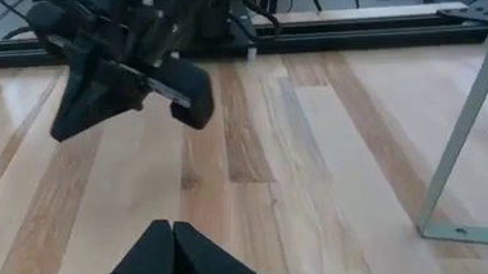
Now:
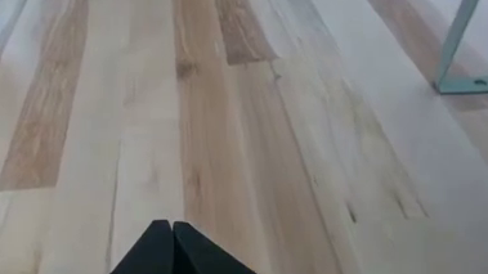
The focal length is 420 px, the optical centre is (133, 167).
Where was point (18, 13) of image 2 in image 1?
[41, 104]
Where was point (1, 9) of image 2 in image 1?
[27, 97]
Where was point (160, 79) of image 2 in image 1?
[165, 187]
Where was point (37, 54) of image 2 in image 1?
[54, 147]
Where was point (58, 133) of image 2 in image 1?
[63, 229]
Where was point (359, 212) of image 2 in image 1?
out of view
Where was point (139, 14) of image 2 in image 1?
[152, 121]
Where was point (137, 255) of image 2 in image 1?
on the gripper
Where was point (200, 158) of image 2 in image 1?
out of view
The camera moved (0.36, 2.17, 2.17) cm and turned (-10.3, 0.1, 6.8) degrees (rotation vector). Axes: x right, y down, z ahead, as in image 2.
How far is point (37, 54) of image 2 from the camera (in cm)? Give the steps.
Same point in image 1: (54, 147)
Lens distortion: small
Without the rotation = (54, 147) rotated by (10.3, -0.1, -6.8) degrees = (45, 80)
Shift in y = 80 - 54 = 26 px
Pixels from centre = 80 - 167 = -87 px
Depth = (focal length * move down - pixels from centre * move ahead) / shift = (420 * 2.17 - (-87) * 2.17) / 26 = (911.4 - (-188.79)) / 26 = 1100.19 / 26 = 42.3 cm
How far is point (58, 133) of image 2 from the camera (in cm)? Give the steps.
Same point in image 1: (63, 229)
Lens distortion: small
Without the rotation = (63, 229) rotated by (10.3, -0.1, -6.8) degrees = (66, 161)
Shift in y = 161 - 133 = 28 px
Pixels from centre = 161 - 167 = -6 px
Depth = (focal length * move down - pixels from centre * move ahead) / shift = (420 * 2.17 - (-6) * 2.17) / 28 = (911.4 - (-13.02)) / 28 = 924.42 / 28 = 33.0 cm
